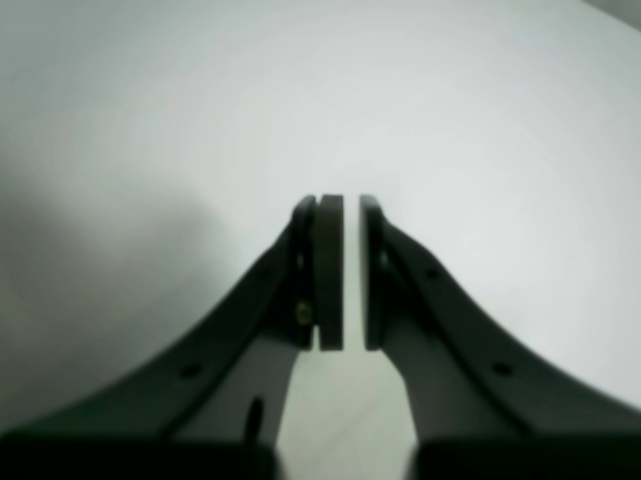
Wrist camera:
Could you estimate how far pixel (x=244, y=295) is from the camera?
7.9 cm
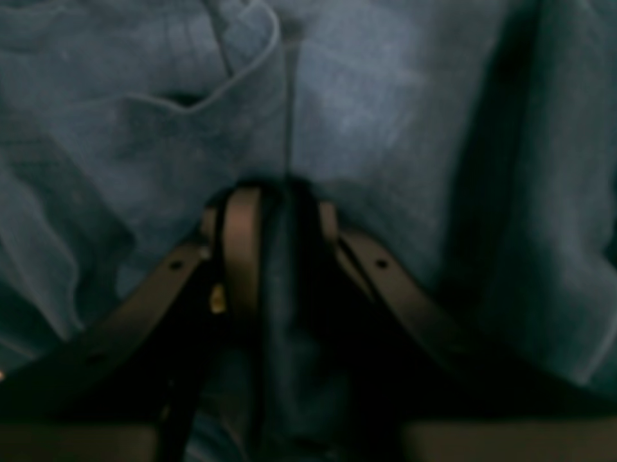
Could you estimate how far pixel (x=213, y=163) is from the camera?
10.3 cm
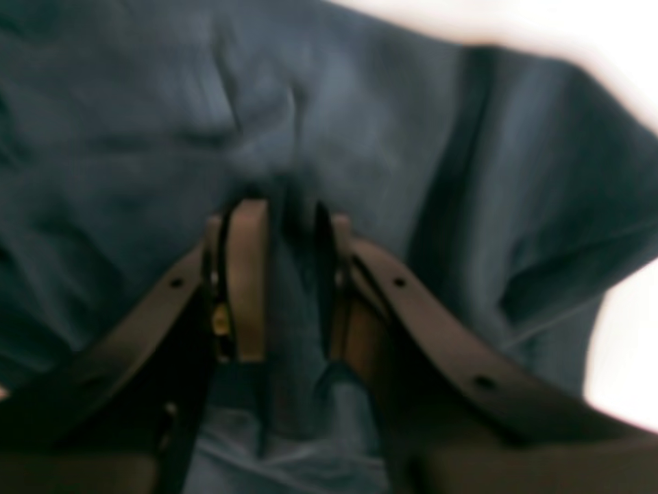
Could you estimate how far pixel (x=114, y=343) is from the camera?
6.3 cm
